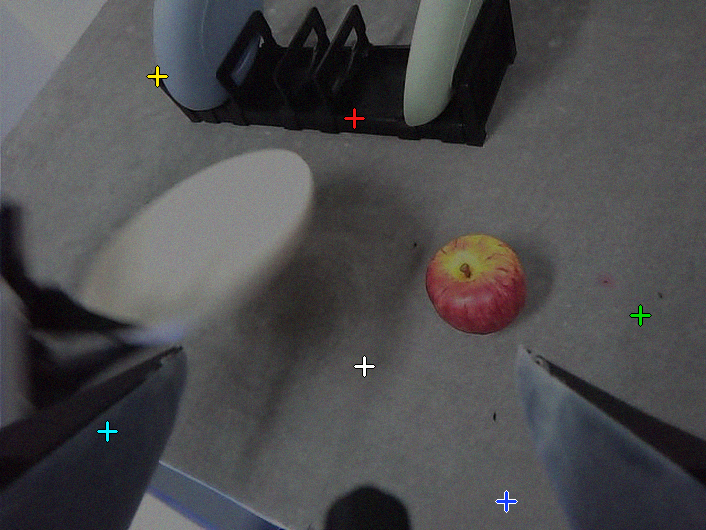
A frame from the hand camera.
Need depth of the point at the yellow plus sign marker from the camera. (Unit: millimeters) 597 millimetres
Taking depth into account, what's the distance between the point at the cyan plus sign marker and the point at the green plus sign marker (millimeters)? 365 millimetres
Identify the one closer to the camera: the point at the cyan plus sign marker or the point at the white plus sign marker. the point at the cyan plus sign marker
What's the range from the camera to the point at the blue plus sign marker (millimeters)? 340 millimetres
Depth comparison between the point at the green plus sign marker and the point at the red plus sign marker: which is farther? the point at the red plus sign marker
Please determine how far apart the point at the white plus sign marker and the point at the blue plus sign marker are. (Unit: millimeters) 146 millimetres
